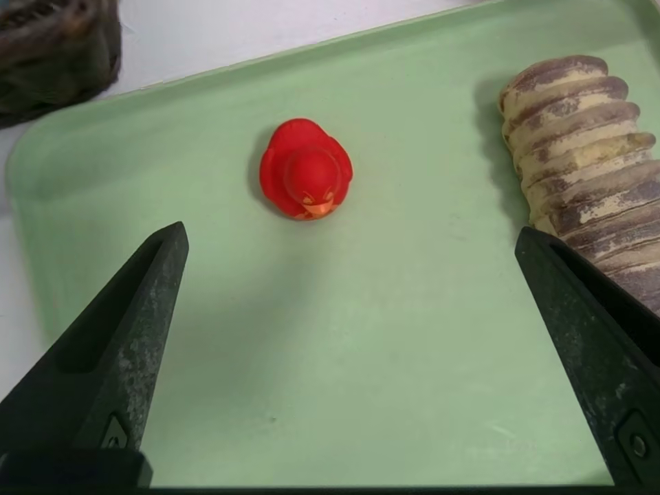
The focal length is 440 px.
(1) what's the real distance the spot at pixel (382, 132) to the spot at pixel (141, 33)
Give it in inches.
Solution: 5.9 inches
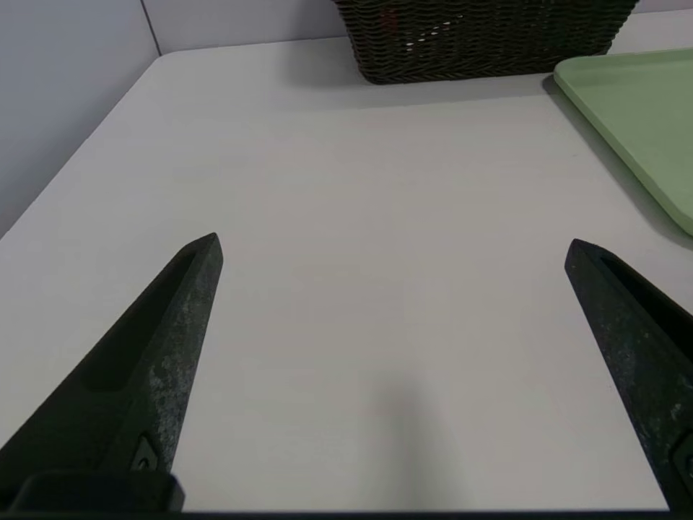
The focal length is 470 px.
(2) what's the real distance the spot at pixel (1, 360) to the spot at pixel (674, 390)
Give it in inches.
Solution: 11.1 inches
